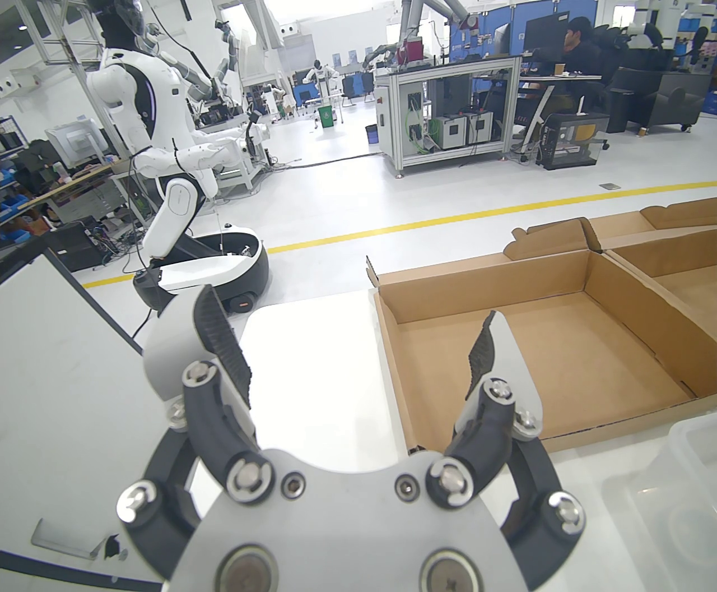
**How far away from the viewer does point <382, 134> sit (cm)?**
I'd estimate 290.0 cm.

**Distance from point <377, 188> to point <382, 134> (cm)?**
They're about 75.1 cm apart.

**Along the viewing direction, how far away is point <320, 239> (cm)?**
210.1 cm or so.

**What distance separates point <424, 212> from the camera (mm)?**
Somewhere near 2143 mm.

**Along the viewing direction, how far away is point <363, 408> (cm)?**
About 32.5 cm.

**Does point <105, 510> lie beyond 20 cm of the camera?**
Yes

